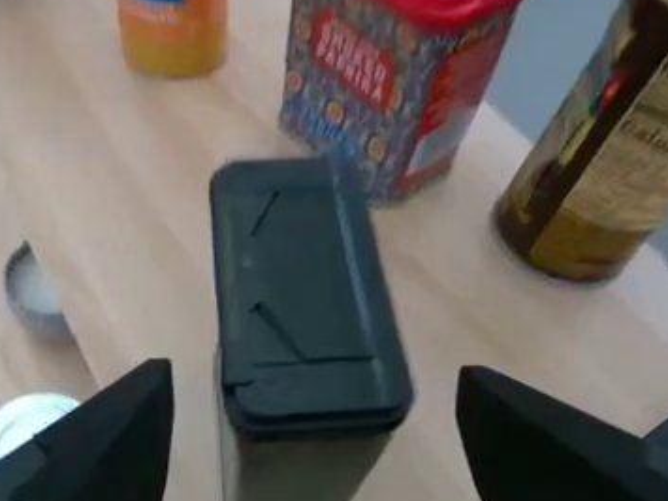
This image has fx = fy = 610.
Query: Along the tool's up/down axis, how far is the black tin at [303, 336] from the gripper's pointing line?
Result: up 1.2 cm
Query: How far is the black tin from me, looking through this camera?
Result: 10.1 cm
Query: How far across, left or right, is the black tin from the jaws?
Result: left 0.3 cm
